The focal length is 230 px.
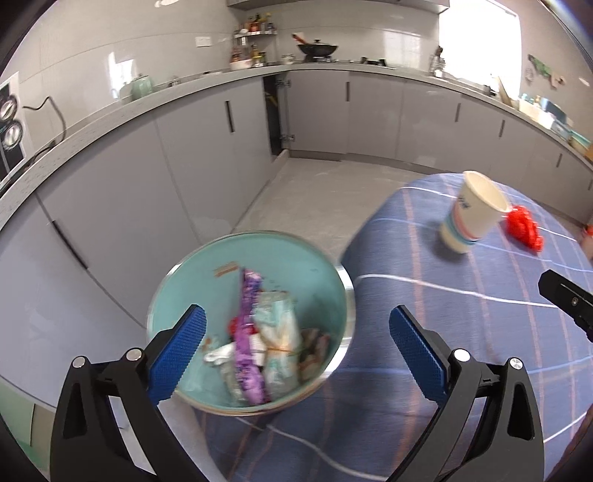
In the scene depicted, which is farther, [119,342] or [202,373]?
[119,342]

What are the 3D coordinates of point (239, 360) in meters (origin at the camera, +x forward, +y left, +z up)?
(0.273, 0.077, -0.157)

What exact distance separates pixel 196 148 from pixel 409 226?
2.471 ft

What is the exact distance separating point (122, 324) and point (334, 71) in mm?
1775

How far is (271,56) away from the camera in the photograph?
5.356ft

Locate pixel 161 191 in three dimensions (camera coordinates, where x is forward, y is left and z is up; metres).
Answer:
(0.608, 0.419, 0.162)

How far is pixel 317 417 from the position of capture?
7.06 inches

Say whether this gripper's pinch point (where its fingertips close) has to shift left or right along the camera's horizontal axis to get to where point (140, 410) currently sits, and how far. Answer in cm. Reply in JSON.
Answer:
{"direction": "left", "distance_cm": 4.1}

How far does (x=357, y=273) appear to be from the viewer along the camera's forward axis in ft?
0.756

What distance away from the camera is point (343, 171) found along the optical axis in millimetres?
1636

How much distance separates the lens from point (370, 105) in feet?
4.416

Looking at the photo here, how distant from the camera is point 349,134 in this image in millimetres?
1561

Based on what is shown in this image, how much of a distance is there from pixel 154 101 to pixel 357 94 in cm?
135.9

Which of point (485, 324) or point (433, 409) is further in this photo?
point (485, 324)

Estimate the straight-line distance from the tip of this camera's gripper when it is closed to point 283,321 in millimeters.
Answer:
196

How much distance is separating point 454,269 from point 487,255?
3.23 inches

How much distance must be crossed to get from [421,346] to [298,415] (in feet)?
0.645

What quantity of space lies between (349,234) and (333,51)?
4.848 feet

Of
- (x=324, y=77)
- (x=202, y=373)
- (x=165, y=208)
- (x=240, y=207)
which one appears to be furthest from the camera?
(x=324, y=77)

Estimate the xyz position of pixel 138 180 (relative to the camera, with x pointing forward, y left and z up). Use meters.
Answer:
(0.508, 0.440, 0.177)

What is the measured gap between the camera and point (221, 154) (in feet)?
2.881

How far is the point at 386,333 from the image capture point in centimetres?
17.0

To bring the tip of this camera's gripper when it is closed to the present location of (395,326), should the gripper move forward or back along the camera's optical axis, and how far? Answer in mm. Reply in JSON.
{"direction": "back", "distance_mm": 28}

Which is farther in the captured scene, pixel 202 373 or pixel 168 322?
pixel 202 373

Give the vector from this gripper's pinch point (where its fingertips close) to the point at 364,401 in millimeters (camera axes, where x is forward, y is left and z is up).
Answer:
(9, -52, -86)

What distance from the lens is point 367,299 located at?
0.200 metres

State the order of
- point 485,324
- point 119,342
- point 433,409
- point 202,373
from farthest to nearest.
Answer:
1. point 119,342
2. point 202,373
3. point 485,324
4. point 433,409
